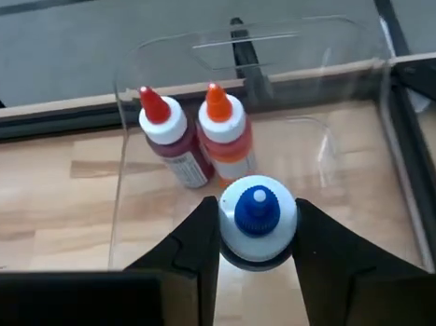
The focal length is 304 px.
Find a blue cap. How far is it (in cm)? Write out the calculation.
Location: (253, 220)
Edge pixels: (239, 229), (274, 194)
Apparent size = sqrt((274 - 239)^2 + (229 - 194)^2) = 49 px
Real size ≈ 1.5 cm
Distance = focal length * real size / apparent size = 304 * 1.5 / 49 = 9.3 cm
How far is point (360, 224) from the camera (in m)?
0.244
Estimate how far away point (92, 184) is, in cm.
28.8
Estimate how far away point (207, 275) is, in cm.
7.2
